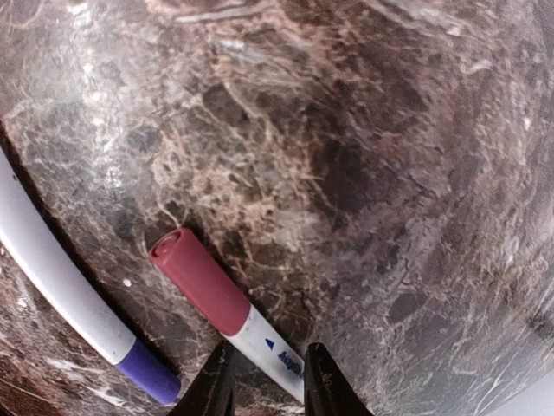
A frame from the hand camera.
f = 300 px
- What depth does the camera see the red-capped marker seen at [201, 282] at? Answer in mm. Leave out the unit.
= 69
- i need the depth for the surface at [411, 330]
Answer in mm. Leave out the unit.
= 106
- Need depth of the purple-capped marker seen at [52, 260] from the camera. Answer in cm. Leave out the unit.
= 6.2
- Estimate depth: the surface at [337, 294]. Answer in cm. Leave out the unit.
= 8.9
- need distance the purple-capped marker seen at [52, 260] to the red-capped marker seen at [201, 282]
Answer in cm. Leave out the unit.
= 4.1
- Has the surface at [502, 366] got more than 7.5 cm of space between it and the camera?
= Yes
